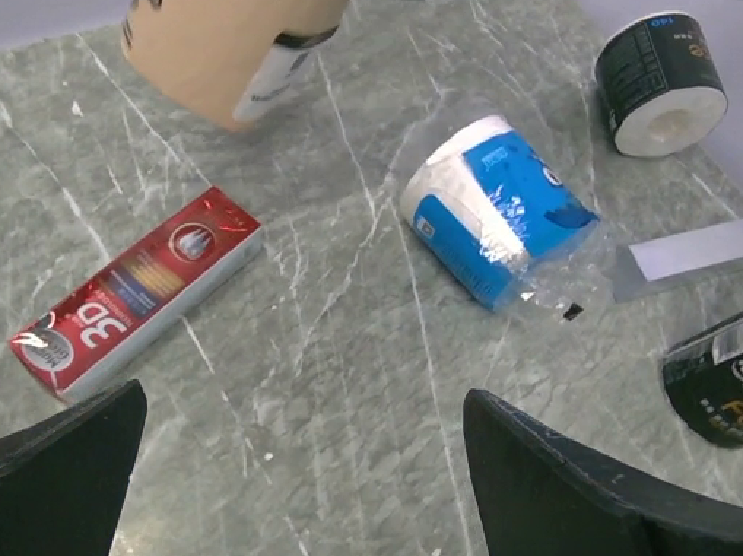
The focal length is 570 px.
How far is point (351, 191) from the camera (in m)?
0.530
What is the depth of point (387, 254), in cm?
51.0
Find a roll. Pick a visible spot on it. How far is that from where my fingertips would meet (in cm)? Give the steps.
Where the fingertips would meet: pixel (300, 400), depth ≈ 14.9 cm
Roll: pixel (661, 91), depth ≈ 53.1 cm
Ahead = object depth - fingertip depth = 53.1 - 14.9 = 38.2 cm
Right of the fingertips ≈ 32.4 cm
Down from the fingertips ≈ -24.4 cm
Distance = √(ahead² + right² + down²) = √(38.2² + 32.4² + (-24.4)²) = 55.7 cm
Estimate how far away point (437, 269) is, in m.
0.513
